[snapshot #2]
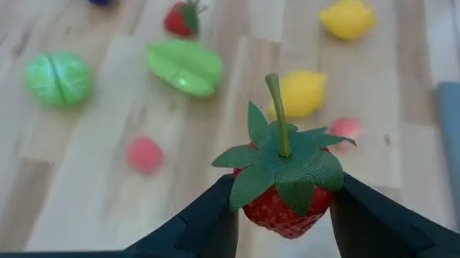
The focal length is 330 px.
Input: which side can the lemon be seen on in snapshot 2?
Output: right
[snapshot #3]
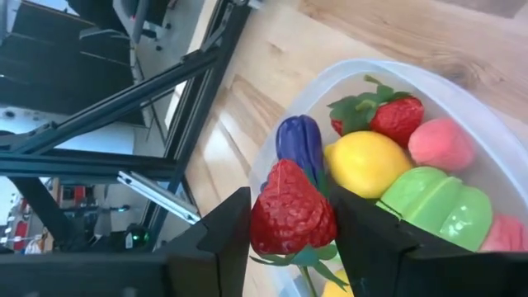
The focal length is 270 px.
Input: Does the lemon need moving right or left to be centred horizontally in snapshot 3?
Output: left
